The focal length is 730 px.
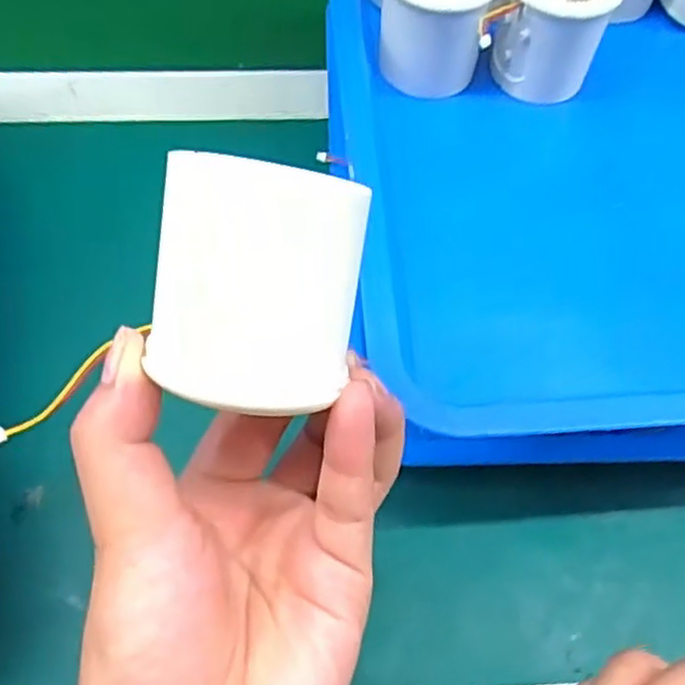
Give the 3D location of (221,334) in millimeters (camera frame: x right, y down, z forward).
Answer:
(-31, -1, 194)

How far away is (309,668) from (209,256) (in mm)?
114

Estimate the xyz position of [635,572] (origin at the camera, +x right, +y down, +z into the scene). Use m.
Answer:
(0.149, 0.117, 0.352)

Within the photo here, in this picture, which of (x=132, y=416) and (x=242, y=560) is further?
(x=242, y=560)

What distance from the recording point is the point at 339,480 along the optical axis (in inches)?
7.87

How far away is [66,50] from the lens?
130.3 centimetres

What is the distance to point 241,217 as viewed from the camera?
19.5 centimetres

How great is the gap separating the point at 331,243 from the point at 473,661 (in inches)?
8.70

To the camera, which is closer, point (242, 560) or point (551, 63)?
point (242, 560)

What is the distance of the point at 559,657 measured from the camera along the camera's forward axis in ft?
1.059

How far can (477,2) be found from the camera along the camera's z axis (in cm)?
36.7

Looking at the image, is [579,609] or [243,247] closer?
[243,247]

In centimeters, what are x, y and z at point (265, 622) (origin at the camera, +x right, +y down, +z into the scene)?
(-2.3, 8.3, 20.6)

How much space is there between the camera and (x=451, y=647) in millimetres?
327

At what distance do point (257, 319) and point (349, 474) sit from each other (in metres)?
0.048

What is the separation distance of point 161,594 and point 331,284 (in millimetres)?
93

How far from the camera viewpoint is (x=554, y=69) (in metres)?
0.390

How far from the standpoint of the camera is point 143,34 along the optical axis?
4.357 feet

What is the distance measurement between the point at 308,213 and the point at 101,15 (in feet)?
4.122

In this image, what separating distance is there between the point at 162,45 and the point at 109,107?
36.20 inches

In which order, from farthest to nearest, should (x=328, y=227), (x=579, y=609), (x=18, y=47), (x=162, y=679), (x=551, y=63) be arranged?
1. (x=18, y=47)
2. (x=551, y=63)
3. (x=579, y=609)
4. (x=328, y=227)
5. (x=162, y=679)

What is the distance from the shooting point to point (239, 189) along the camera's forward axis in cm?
19.5

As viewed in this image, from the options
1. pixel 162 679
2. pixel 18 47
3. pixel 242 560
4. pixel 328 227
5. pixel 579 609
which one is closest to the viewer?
pixel 162 679
